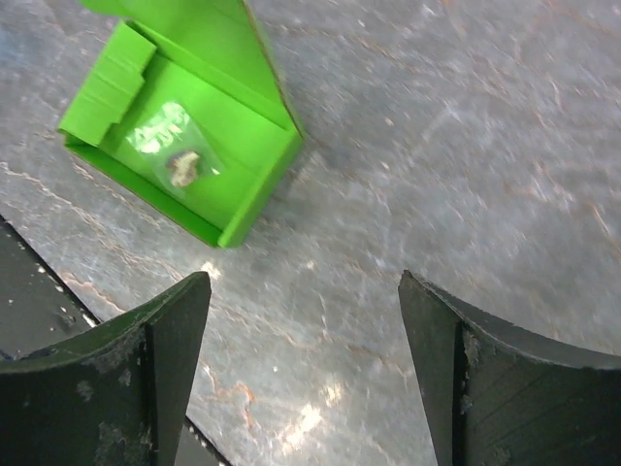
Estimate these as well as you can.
Operator: Which is the far one, the surface at x=140, y=88 or the surface at x=491, y=264?
Robot: The surface at x=140, y=88
Operator: Judging from the image, how far is the surface at x=569, y=18 from the surface at x=298, y=231? I need it in cm.
Robot: 19.3 cm
Operator: Which is further off, the surface at x=298, y=231 or the surface at x=487, y=353?
Robot: The surface at x=298, y=231
